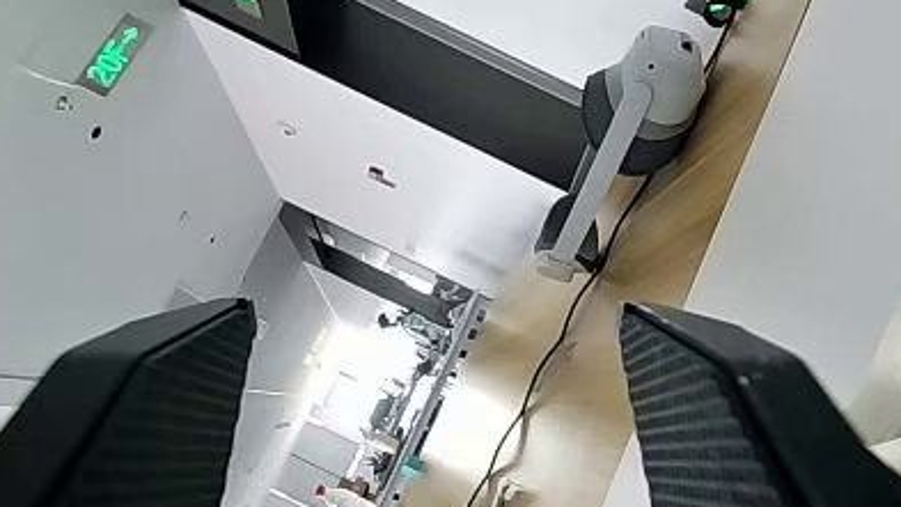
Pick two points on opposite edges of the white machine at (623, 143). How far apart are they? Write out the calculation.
True size ≈ 25.9 cm
Endpoints: (578, 272), (665, 28)
Size in pixels = √((665 - 578)² + (272 - 28)²) = 259 px
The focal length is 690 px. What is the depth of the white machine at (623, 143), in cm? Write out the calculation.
Distance from the camera = focal length · true size / size in pixels = 690 · 25.9 / 259 = 69.0 cm
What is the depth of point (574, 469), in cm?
53.9
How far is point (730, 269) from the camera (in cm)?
41.8
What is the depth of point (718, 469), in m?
0.071
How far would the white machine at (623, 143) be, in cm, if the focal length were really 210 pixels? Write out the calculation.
Distance from the camera = focal length · true size / size in pixels = 210 · 25.9 / 259 = 21.0 cm
